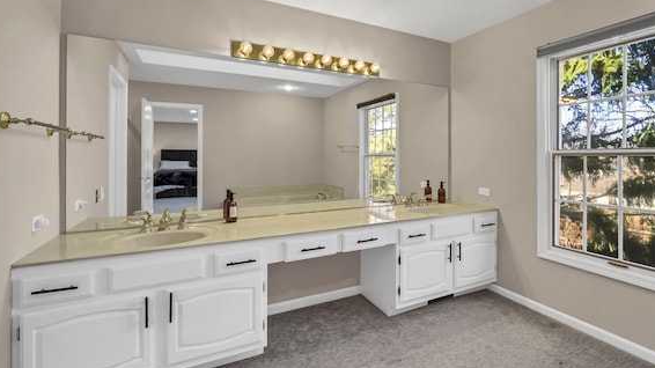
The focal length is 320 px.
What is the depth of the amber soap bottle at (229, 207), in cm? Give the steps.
Edge pixels: (230, 189), (230, 223)
Actual size ≈ 23.7 cm
Size in pixels = 223 − 189 = 34 px
Distance = focal length × actual size / size in pixels = 320 × 23.7 / 34 = 223.1 cm
